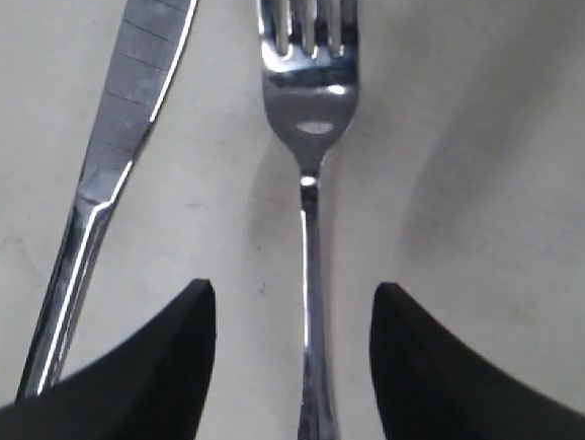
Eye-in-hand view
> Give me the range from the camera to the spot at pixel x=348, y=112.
That's 13.1 centimetres.
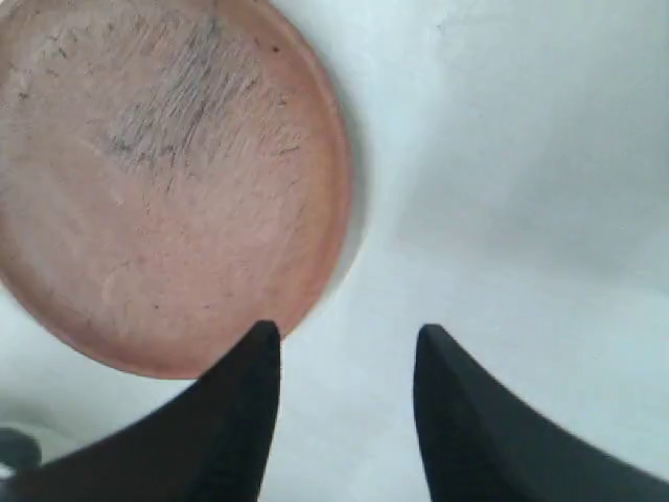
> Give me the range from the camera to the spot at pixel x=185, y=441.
That's 7.0 centimetres.
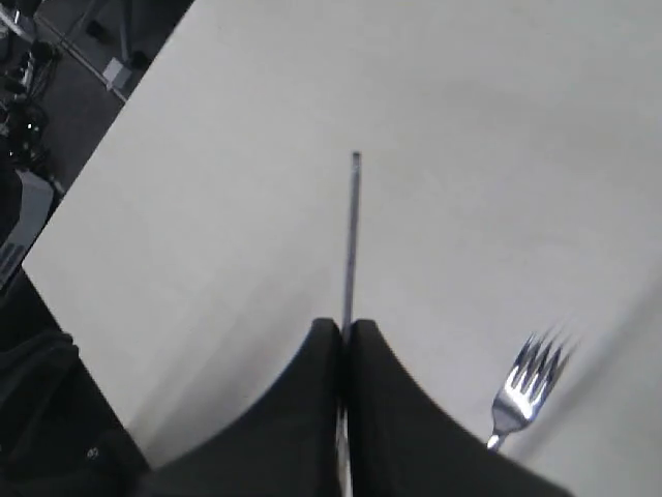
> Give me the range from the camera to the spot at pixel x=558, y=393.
That's 31.0 centimetres.
